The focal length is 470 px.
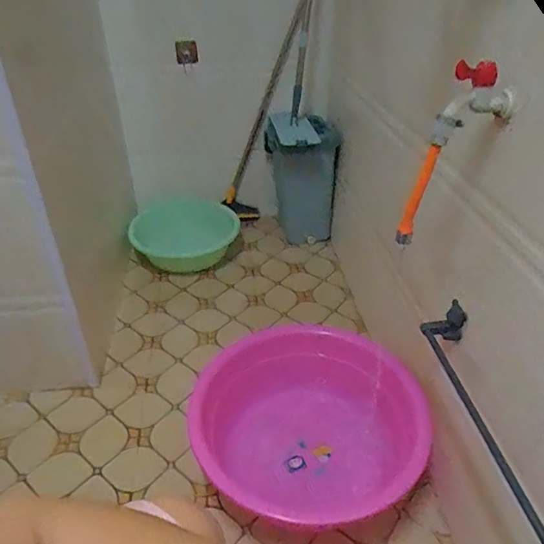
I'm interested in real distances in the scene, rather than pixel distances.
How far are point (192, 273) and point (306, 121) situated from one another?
0.573 meters

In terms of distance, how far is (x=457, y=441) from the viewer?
2.861ft

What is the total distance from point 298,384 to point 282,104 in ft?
2.700

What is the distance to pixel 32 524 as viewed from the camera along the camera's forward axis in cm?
30.8

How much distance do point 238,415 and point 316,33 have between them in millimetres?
1046

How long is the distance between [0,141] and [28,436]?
0.659 metres

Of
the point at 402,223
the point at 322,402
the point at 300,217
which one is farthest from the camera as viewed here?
the point at 300,217

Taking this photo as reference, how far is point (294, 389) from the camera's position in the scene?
1.034 m

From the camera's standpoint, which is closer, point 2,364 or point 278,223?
point 2,364

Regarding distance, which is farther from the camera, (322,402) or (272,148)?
(272,148)

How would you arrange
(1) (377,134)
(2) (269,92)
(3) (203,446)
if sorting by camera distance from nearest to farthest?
(3) (203,446)
(1) (377,134)
(2) (269,92)

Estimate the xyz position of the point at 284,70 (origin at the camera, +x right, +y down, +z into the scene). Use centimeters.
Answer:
(3.6, -57.9, 134.2)

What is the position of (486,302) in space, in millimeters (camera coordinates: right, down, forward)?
(332, 47, 723)

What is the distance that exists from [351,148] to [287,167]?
0.283m

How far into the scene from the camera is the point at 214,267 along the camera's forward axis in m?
1.481

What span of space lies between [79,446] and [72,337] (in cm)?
24.4

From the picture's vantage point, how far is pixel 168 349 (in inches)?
48.92

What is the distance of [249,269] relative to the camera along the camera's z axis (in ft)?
4.833

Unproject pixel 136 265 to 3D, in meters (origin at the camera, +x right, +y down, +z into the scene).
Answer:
(-0.428, -0.019, 1.473)

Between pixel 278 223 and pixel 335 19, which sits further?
pixel 278 223

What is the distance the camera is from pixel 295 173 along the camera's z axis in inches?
60.69

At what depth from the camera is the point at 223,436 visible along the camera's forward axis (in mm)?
900

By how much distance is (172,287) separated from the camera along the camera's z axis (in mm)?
1402
